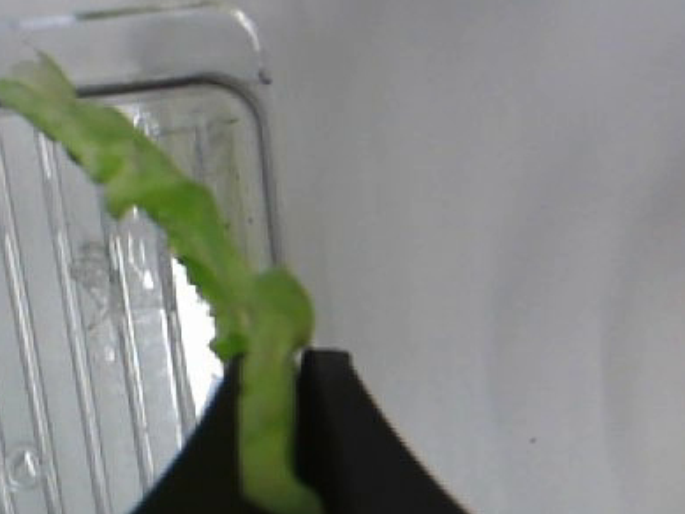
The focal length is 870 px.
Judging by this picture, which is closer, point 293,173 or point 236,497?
point 236,497

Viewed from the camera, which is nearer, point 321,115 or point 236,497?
point 236,497

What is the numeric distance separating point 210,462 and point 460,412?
123mm

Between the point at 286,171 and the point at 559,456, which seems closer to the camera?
the point at 286,171

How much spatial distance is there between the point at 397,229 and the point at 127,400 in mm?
72

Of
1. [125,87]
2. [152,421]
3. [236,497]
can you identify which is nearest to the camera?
[236,497]

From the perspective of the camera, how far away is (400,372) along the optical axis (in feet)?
0.658

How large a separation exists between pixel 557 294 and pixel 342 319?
0.048m

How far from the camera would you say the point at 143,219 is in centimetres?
18.7

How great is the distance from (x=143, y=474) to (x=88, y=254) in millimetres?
53

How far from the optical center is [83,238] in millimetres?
187

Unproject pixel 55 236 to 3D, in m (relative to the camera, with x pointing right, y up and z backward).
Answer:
(-0.063, 0.004, -0.186)

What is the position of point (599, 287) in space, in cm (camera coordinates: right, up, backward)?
(5.7, -0.7, -19.9)

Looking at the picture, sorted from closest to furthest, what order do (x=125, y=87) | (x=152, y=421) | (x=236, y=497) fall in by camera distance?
(x=236, y=497)
(x=125, y=87)
(x=152, y=421)

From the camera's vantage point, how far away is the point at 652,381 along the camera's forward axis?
0.205 metres

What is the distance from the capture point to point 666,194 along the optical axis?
19.4cm

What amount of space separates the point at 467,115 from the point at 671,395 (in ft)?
0.262

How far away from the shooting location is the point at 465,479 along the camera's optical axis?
0.209 metres

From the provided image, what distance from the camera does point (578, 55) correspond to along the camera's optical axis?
0.184 m

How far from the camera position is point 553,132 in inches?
7.43

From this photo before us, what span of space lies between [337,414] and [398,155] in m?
0.098

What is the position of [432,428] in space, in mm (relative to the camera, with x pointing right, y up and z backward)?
(20, -39, -205)

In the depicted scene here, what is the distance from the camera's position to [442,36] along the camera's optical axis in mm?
181
